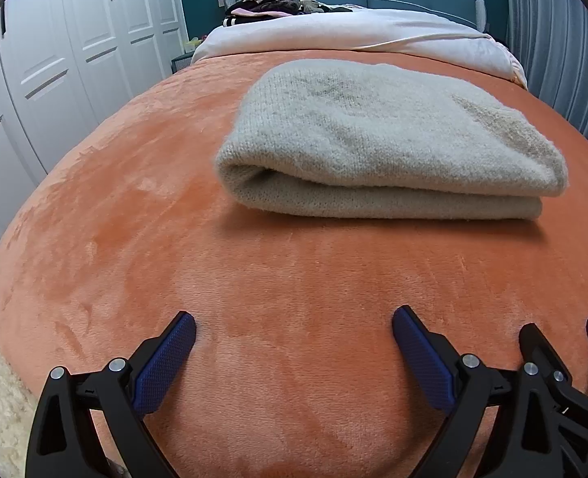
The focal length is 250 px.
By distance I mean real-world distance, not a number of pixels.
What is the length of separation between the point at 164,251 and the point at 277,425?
0.375 feet

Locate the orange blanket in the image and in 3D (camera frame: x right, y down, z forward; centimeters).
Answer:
[130, 227], at (-11.9, -0.8, 15.4)

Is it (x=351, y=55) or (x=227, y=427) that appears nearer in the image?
(x=227, y=427)

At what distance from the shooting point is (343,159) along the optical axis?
0.413ft

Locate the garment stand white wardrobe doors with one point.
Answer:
(50,77)

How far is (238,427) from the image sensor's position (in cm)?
7.8

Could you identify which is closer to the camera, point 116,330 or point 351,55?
point 116,330

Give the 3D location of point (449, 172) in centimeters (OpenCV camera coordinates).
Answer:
(8.8, -3.7, 11.8)

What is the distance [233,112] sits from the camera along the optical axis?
281 mm

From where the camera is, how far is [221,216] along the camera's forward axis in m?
0.15

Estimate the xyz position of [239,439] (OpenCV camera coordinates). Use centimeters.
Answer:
(-2.2, 8.1, 7.5)

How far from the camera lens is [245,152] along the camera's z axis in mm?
116

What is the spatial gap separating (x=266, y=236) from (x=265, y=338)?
59 millimetres

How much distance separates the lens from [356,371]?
0.303 ft

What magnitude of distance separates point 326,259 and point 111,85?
1482mm

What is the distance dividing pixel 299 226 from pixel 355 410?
0.10m

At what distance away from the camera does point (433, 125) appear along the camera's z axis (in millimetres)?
134

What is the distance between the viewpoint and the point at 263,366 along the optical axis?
0.314 feet
